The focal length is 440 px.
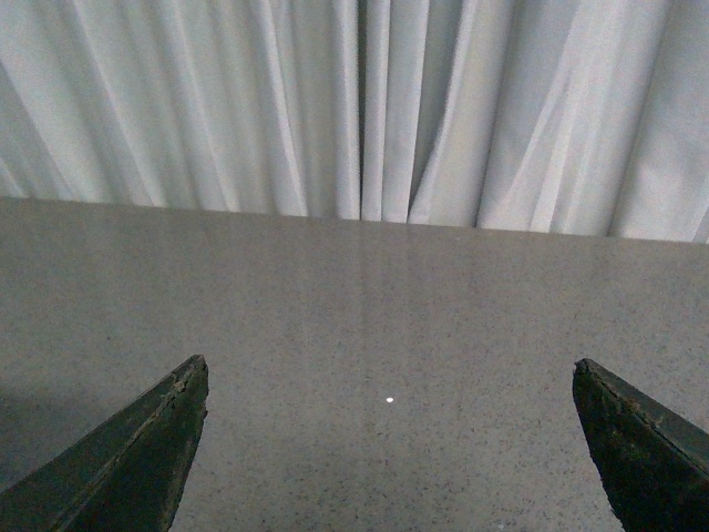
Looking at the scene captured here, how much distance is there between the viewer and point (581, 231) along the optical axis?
61.9cm

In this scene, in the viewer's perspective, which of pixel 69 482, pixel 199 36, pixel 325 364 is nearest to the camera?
pixel 69 482

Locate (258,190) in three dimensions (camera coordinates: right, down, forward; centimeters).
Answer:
(-15.4, -13.0, 70.7)

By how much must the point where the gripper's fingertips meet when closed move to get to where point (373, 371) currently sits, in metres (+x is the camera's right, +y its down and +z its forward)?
(0.010, 0.070, 0.308)

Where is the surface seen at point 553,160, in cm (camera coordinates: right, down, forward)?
(24.6, -13.8, 54.4)

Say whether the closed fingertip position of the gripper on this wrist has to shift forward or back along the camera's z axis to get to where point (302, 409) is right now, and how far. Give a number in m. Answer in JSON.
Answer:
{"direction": "forward", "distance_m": 0.272}

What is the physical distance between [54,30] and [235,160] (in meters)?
0.303

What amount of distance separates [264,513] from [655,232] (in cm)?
57.9

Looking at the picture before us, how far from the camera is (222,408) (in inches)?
14.83

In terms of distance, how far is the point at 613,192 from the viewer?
0.582 m

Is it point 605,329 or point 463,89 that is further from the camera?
point 463,89

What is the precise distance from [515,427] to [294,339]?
222 mm

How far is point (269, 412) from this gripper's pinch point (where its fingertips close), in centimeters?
29.9

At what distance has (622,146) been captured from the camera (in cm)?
54.8

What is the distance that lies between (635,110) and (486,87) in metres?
0.177

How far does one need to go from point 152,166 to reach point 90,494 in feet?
2.456

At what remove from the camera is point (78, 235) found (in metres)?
0.668

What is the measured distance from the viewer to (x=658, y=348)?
41.7 centimetres

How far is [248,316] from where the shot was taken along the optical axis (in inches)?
19.14

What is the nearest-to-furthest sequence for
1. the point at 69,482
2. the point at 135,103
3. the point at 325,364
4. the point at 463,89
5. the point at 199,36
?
1. the point at 69,482
2. the point at 325,364
3. the point at 463,89
4. the point at 199,36
5. the point at 135,103

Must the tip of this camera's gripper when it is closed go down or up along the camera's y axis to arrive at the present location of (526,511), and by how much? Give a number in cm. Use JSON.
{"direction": "down", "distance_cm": 13.8}

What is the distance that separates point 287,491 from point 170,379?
0.261m

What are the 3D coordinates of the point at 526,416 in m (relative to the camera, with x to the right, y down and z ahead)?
(0.140, 0.118, 0.358)

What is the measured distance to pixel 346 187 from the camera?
647 mm

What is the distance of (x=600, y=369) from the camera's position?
3.62 inches

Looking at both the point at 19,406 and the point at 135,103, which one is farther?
the point at 135,103

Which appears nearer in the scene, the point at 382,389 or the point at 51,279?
the point at 382,389
